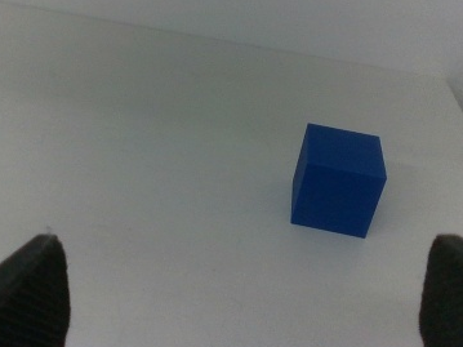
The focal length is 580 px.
**How far ahead of your fingertips is the blue cube seen at (339,177), counting only the way the gripper faces in inches? Roughly is fine. Answer in a sentence.**
I'd say 9 inches.

**Is the blue cube seen at (339,177) on the gripper's right or left side? Tell me briefly.**
Right, that's it.

